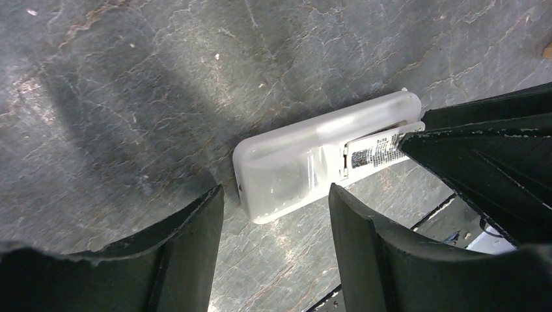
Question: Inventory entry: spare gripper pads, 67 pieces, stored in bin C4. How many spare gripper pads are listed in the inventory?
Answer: 67 pieces

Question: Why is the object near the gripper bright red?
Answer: It isn't red; the object near the gripper is white.

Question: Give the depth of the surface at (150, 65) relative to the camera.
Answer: approximately 11.3 cm

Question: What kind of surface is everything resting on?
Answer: A grey, stone-like surface with cracks and speckles

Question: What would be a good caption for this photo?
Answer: Black gripper over a pale object with a label

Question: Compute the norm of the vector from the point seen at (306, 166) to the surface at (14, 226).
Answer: approximately 12.7 cm

